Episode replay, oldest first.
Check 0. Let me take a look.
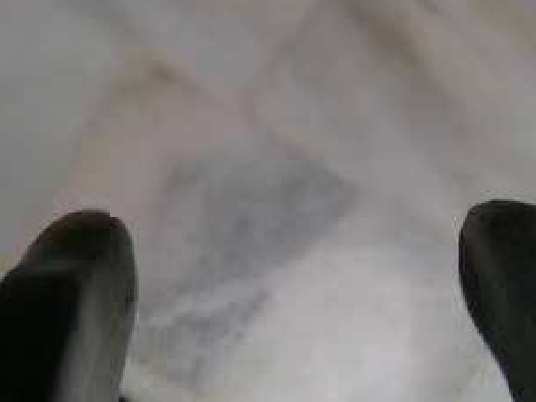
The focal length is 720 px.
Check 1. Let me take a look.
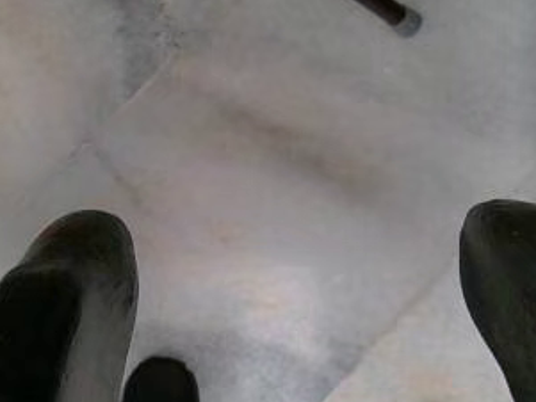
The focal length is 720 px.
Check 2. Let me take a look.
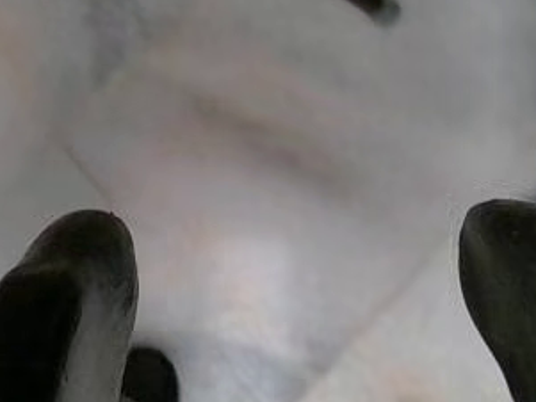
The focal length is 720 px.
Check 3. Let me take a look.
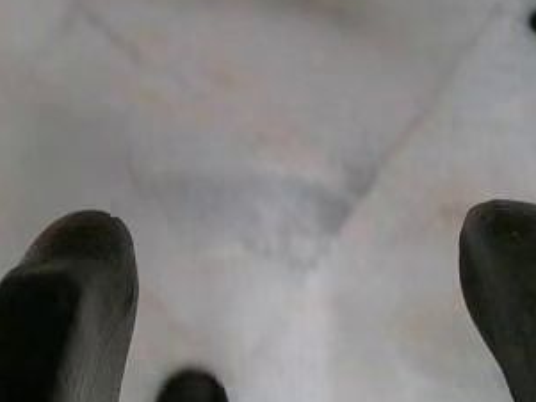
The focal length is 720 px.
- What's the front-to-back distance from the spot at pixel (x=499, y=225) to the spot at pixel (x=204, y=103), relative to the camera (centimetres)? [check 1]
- Something like 59.7 centimeters.
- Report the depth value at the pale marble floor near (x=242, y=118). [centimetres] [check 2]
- Its depth is about 66.9 centimeters.
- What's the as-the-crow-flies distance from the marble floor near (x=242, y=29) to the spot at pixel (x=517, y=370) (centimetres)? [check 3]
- Best guess: 62.6 centimeters.
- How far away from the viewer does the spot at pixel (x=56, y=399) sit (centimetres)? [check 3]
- Roughly 6.0 centimeters from the viewpoint.
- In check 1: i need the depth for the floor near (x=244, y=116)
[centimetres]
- Estimated at 69.3 centimeters.
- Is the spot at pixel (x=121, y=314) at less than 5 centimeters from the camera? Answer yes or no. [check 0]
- no
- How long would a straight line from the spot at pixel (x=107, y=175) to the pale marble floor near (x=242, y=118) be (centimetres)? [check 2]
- Somewhere around 13.6 centimeters.
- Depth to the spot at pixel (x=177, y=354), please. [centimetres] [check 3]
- Around 65.1 centimeters.
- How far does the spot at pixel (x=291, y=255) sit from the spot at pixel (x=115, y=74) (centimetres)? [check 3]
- Straight line: 23.8 centimeters.
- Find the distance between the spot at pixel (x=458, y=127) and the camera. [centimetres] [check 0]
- The camera is 73.5 centimeters from the spot at pixel (x=458, y=127).
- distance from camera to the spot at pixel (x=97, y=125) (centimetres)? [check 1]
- 68.1 centimeters, roughly.
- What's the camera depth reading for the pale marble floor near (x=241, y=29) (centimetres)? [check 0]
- The pale marble floor near (x=241, y=29) sits about 72.8 centimeters away.
